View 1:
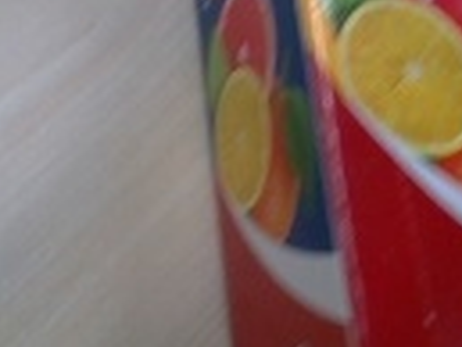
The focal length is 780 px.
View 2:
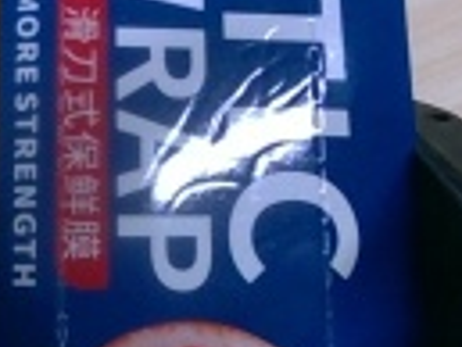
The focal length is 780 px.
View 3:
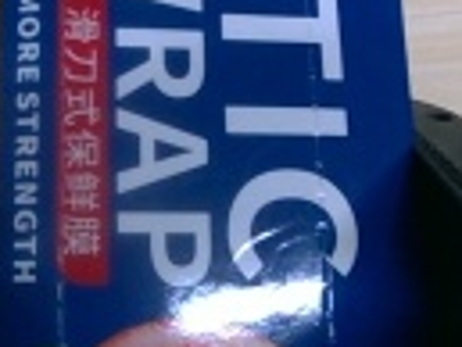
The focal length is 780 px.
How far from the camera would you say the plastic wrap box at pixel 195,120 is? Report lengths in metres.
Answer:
Approx. 0.087 m
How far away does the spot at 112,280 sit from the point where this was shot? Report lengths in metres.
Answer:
Approx. 0.081 m
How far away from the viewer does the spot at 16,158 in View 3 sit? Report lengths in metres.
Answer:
Approx. 0.082 m
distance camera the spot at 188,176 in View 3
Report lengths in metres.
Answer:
Approx. 0.085 m
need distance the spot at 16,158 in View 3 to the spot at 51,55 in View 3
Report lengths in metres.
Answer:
Approx. 0.012 m
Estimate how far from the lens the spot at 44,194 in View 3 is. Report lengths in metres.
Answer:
Approx. 0.082 m
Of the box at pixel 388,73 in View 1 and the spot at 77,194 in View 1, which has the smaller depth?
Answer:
The box at pixel 388,73 in View 1
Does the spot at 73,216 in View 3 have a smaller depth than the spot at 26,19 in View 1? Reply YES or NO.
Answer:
YES
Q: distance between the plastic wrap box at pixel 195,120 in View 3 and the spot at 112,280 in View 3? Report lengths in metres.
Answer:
Approx. 0.020 m
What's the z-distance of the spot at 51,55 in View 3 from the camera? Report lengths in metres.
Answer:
Approx. 0.084 m
